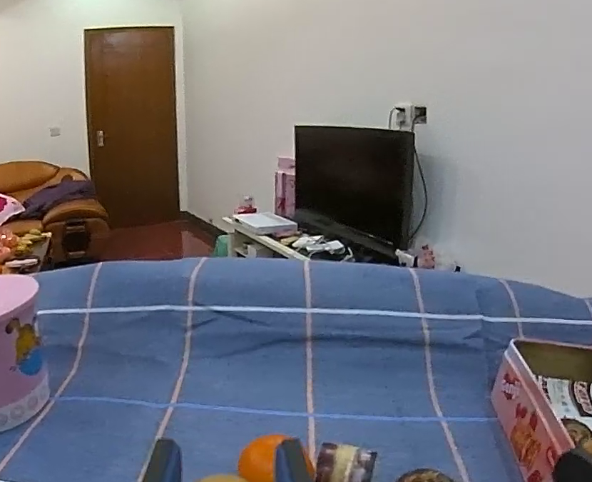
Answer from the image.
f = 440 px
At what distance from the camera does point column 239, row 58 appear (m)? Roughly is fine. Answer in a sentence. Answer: In camera coordinates, point column 239, row 58 has a depth of 3.0 meters.
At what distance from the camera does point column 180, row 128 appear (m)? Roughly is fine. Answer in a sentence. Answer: In camera coordinates, point column 180, row 128 has a depth of 4.3 meters.
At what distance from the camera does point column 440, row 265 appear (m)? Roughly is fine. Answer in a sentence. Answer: In camera coordinates, point column 440, row 265 has a depth of 1.5 meters.
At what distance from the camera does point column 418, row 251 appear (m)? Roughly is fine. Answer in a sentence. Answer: In camera coordinates, point column 418, row 251 has a depth of 1.6 meters.
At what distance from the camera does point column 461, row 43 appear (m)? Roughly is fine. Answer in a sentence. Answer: In camera coordinates, point column 461, row 43 has a depth of 1.4 meters.
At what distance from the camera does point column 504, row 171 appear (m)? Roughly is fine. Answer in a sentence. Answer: In camera coordinates, point column 504, row 171 has a depth of 1.4 meters.
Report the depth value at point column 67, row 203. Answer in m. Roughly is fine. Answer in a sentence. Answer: The range from the camera to point column 67, row 203 is 3.0 meters.
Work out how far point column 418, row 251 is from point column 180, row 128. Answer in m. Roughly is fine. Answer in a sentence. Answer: A straight line from point column 418, row 251 to point column 180, row 128 would be 3.3 meters long.
